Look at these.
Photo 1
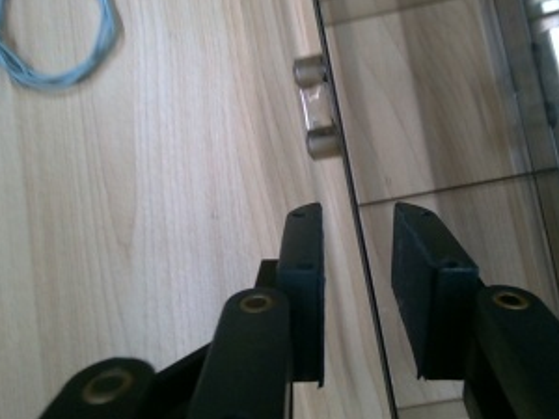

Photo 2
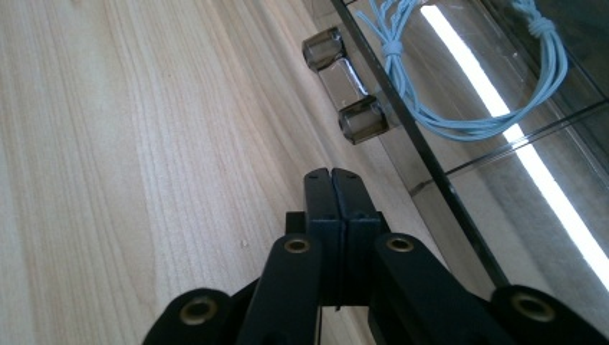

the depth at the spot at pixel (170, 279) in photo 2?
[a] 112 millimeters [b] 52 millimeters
[a]
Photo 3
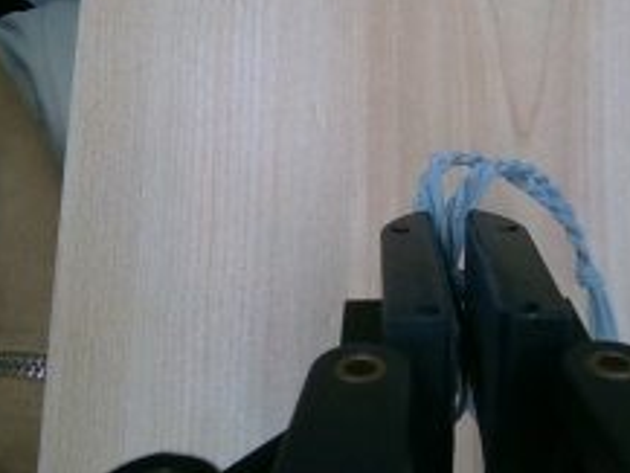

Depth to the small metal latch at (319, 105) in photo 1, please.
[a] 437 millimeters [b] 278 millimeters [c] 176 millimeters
[c]
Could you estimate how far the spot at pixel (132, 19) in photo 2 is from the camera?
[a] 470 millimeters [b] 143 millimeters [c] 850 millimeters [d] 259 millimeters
[b]
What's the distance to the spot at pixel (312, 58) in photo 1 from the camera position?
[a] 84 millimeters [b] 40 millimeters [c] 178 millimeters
[c]
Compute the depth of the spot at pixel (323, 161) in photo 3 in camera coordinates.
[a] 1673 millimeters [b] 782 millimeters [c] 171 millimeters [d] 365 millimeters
[c]
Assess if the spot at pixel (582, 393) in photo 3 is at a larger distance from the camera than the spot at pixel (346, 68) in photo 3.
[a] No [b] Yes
[a]
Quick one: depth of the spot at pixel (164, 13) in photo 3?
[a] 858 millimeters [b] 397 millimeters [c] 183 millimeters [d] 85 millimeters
[c]
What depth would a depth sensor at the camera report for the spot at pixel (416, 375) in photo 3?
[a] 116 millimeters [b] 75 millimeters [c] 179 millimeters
[b]
